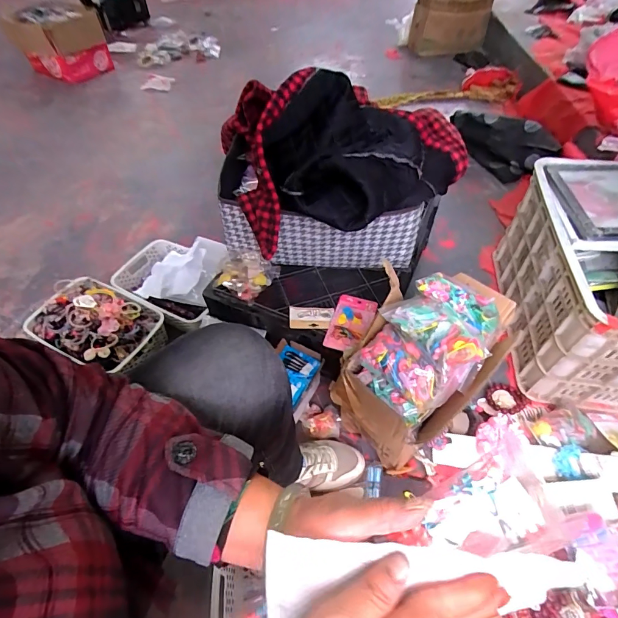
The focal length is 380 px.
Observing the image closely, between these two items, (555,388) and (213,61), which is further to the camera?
(213,61)

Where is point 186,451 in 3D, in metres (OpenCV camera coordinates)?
(-0.095, 0.110, 0.291)

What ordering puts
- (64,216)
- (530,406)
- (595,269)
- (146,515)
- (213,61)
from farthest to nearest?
(213,61)
(64,216)
(530,406)
(595,269)
(146,515)

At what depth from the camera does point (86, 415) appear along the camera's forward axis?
0.29 metres

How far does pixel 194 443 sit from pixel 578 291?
703mm

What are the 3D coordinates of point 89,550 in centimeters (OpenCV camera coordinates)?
(-13.9, 15.2, 23.8)

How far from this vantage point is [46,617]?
190mm

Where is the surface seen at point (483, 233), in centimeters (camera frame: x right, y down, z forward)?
(55.9, -24.3, 120.9)

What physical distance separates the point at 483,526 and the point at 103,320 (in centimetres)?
85.6

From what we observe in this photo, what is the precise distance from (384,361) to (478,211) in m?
0.88

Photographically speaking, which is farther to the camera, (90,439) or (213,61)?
(213,61)

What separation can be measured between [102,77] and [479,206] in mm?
2142

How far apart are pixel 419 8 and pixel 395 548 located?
2196 millimetres

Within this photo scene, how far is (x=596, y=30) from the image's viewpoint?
1402 millimetres

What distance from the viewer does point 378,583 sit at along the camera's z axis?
227 mm

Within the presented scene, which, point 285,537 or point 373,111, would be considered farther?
point 373,111

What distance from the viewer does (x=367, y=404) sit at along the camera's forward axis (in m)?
0.61

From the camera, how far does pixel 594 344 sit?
0.68 meters

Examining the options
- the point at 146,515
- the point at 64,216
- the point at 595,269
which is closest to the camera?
the point at 146,515

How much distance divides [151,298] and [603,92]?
1.32 metres

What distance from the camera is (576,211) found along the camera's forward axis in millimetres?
767

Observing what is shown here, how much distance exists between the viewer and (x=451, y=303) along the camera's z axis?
2.054 ft

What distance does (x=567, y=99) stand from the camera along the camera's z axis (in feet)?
4.66
